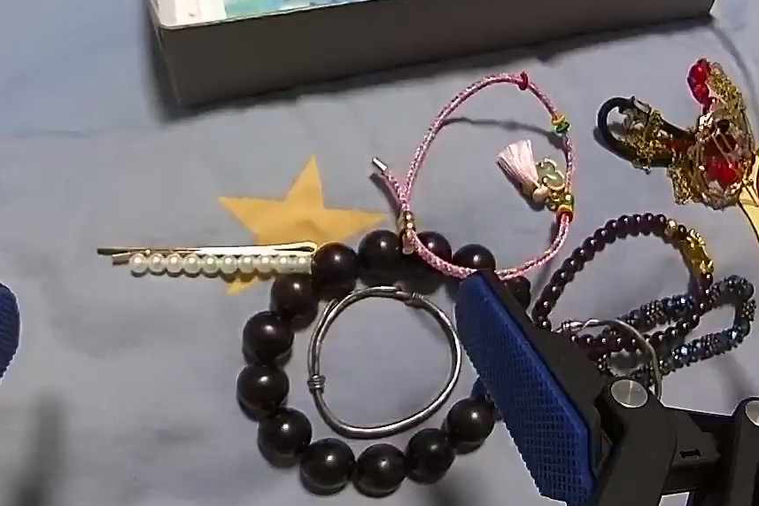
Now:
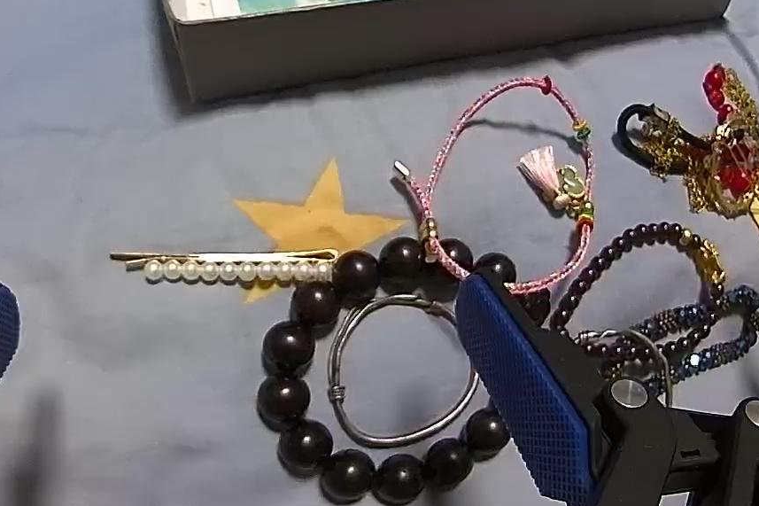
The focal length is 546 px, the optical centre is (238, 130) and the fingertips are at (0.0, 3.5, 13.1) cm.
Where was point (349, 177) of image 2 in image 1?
[329, 173]
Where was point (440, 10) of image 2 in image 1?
[420, 11]
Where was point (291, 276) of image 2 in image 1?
[271, 269]
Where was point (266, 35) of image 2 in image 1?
[249, 38]
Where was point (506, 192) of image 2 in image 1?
[486, 186]
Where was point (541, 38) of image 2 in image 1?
[523, 38]
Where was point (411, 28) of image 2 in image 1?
[392, 30]
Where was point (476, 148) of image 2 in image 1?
[455, 144]
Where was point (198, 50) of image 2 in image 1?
[183, 55]
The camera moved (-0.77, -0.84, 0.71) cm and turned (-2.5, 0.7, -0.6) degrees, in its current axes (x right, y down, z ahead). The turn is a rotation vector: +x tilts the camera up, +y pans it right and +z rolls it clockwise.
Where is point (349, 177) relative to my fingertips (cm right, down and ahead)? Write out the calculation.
In image 1: (329, 173)
Lens distortion: small
Without the rotation = (329, 173) rotated by (2.5, -0.7, 0.6) degrees = (322, 150)
Parallax in x = 322 - 349 = -27 px
Pixels from centre = 322 - 238 = 84 px
Depth = (focal length * move right - pixels from centre * move ahead) / parallax = (546 * (-0.77) - 84 * 0.71) / (-27) = (-420.42 - 59.64) / (-27) = -480.06 / (-27) = 17.8 cm
Right of the camera = (x - centre x) * depth / focal length = (349 - 238) * 17.8 / 546 = 3.6 cm
Down from the camera = (y - centre y) * depth / focal length = (177 - 130) * 17.8 / 546 = 1.5 cm
From the fingertips = (right, down, depth) - fingertips = (3.6, 1.5, 17.8) - (0.0, 3.5, 13.1) = (3.6, -2.0, 4.7) cm
Between the fingers? no
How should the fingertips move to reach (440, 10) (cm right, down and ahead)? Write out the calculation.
In image 1: (420, 11)
Lens distortion: too large to triangulate
Depth ~ 17.9 cm
Right of the camera ~ 7.1 cm
Down from the camera ~ -4.2 cm
From the fingertips = (right, down, depth) - fingertips = (7.1, -4.2, 17.9) - (0.0, 3.5, 13.1) = (7.1, -7.7, 4.8) cm
Between the fingers? no
